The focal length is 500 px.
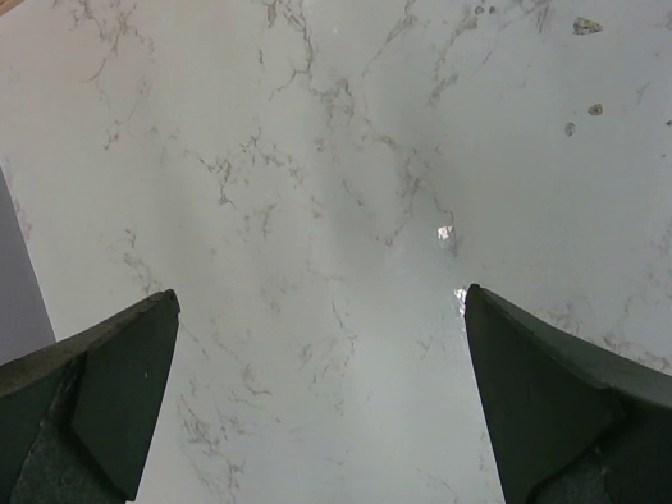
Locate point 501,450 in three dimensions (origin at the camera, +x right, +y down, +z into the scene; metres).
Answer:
(0.039, 0.047, 0.121)

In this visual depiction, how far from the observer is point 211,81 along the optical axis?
263 millimetres

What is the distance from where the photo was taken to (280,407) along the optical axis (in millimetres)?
285

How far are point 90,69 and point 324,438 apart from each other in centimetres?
25.2

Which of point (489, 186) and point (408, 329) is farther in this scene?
point (408, 329)

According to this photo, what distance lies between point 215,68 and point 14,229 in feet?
0.73

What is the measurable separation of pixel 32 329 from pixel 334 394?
0.830 feet

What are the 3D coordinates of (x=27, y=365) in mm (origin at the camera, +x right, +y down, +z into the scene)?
(-55, 20, 89)

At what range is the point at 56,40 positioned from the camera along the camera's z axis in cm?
29.2

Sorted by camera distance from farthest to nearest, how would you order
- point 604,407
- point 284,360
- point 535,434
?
point 284,360
point 535,434
point 604,407

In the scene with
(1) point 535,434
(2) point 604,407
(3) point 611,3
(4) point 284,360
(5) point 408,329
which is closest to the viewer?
(2) point 604,407

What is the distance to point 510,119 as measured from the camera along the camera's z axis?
0.22m

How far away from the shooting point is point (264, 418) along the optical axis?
291 mm

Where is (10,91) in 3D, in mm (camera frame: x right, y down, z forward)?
(-208, -103, 311)

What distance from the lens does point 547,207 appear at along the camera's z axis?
220mm

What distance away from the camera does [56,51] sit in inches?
11.55

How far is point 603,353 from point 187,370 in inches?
10.09

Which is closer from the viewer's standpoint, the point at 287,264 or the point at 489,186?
the point at 489,186

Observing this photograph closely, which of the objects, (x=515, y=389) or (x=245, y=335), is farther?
(x=245, y=335)

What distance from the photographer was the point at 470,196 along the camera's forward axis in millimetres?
230

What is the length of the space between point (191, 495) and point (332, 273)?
0.18 metres

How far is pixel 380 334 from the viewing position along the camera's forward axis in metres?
0.26

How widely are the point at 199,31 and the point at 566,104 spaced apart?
18.5 cm
